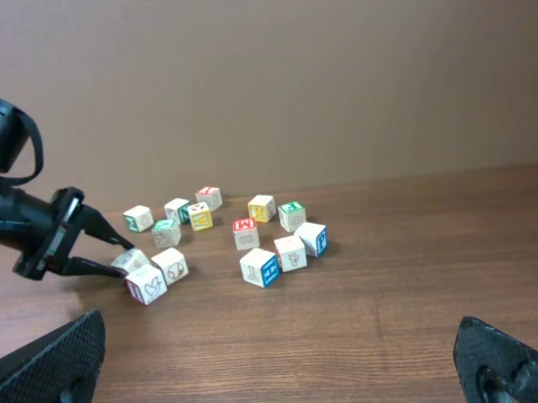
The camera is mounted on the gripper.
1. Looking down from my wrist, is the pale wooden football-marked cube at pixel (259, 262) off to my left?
Yes
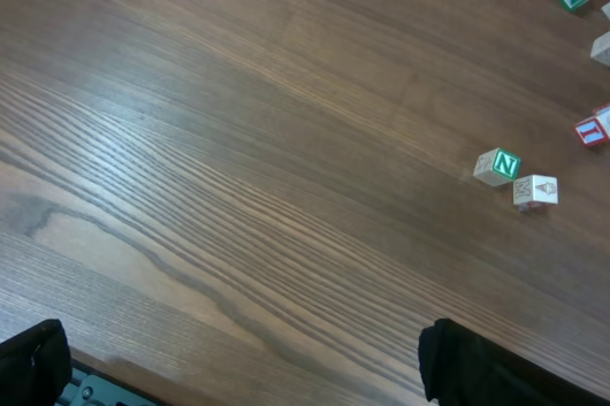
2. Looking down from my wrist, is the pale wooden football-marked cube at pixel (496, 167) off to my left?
No
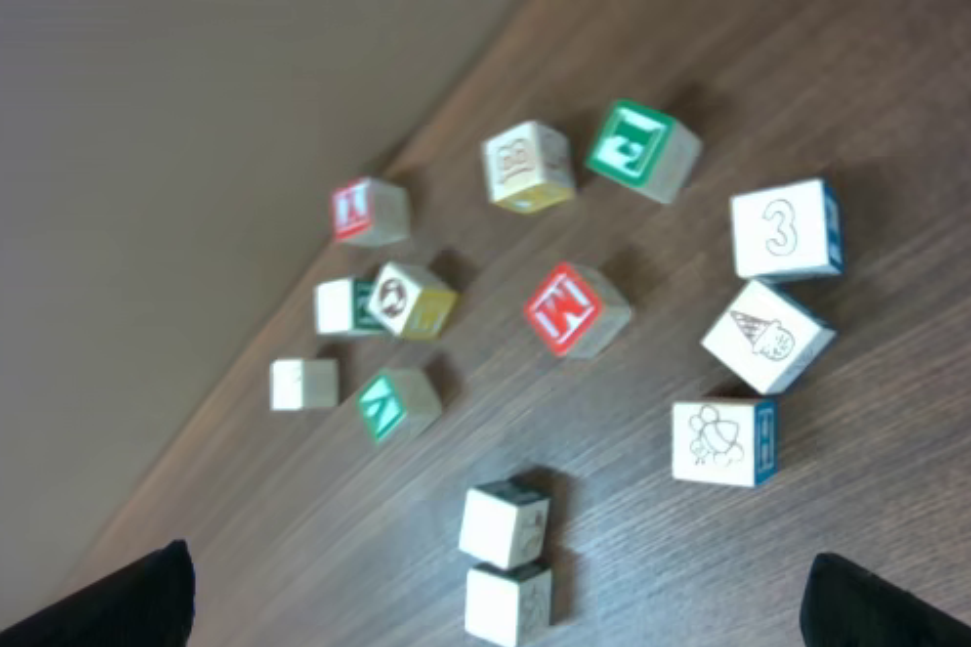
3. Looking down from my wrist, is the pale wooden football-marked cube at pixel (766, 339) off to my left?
No
